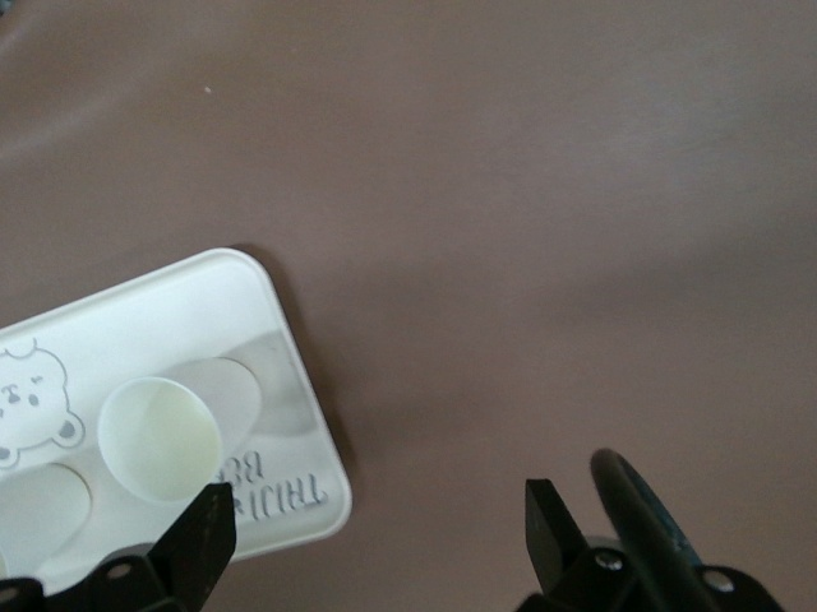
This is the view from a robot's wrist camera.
**Question:** Out of the cup at (44, 500) and the tray at (211, 305), which is closer to the end effector?
A) the tray
B) the cup
**Answer:** A

